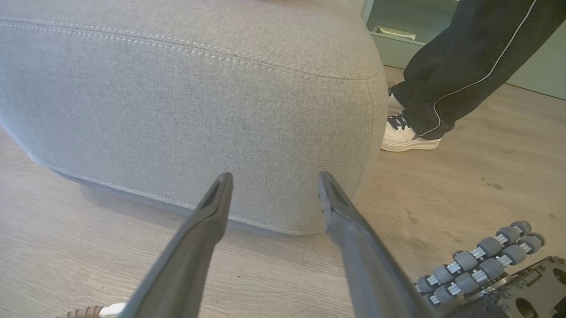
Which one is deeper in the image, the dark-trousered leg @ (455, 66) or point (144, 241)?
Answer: The dark-trousered leg @ (455, 66)
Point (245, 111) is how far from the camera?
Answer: 8.1 inches
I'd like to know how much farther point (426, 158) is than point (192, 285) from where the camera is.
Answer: 25.4 inches
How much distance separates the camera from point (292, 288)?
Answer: 14.2 inches
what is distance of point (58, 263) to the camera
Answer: 13.2 inches
